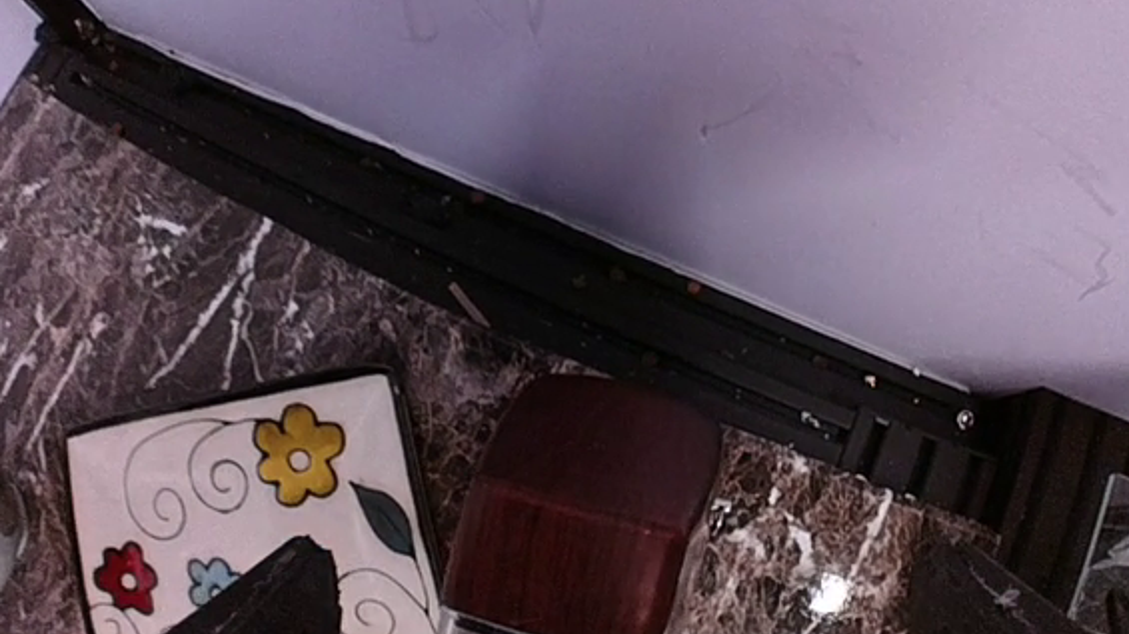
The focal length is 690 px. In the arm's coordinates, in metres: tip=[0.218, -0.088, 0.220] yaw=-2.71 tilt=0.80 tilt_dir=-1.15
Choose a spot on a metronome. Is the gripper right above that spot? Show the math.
Metronome: pixel (580, 527)
Going straight down, the gripper lands at: (623, 578)
Gap right in the picture ≈ -0.007 m
Gap up in the picture ≈ 0.009 m
Picture right, in the arm's axes = (cos(yaw), sin(yaw)) = (cos(-2.71), sin(-2.71)) = (-0.908, -0.418)
Picture up, in the arm's axes = (-sin(yaw), cos(yaw)) = (0.418, -0.908)
Move = gap right × picture right + gap up × picture up = -0.007 × (-0.908, -0.418) + 0.009 × (0.418, -0.908) = (0.010, -0.005) m
New position = tip + move = (0.218, -0.088) + (0.010, -0.005) = (0.228, -0.093) m
Distance to move = √(0.010² + (-0.005)²) = 0.011 m
Lined up (within 0.02 m)? 0.011 < 0.02, so yes
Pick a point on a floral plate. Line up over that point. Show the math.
Floral plate: pixel (220, 477)
Going straight down, the gripper lands at: (623, 578)
Gap right in the picture ≈ -0.195 m
Gap up in the picture ≈ 0.006 m
Picture right, in the arm's axes = (cos(yaw), sin(yaw)) = (cos(-2.71), sin(-2.71)) = (-0.908, -0.418)
Picture up, in the arm's axes = (-sin(yaw), cos(yaw)) = (0.418, -0.908)
Move = gap right × picture right + gap up × picture up = -0.195 × (-0.908, -0.418) + 0.006 × (0.418, -0.908) = (0.180, 0.076) m
New position = tip + move = (0.218, -0.088) + (0.180, 0.076) = (0.398, -0.012) m
Distance to move = √(0.180² + 0.076²) = 0.195 m
Lined up to begin with (within 0.02 m)? 0.195 ≥ 0.02, so no
